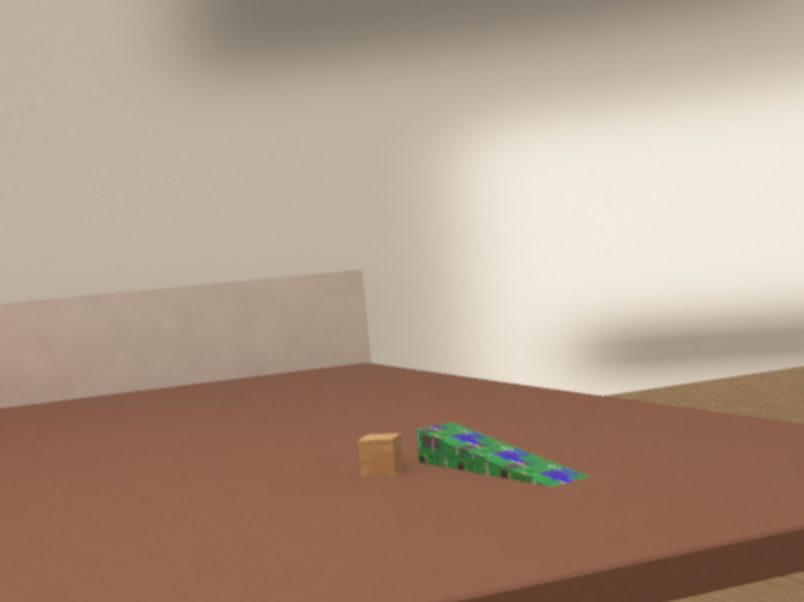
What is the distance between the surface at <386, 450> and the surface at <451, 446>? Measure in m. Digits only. 0.060
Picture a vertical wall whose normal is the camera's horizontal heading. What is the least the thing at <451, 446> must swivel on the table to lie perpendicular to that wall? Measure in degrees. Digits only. 34
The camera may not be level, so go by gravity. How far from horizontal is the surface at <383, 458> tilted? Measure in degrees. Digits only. 90
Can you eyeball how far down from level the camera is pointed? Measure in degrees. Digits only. 2
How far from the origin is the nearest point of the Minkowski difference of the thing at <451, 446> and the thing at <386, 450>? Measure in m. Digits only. 0.022
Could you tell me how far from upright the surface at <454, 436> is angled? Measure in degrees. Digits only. 80
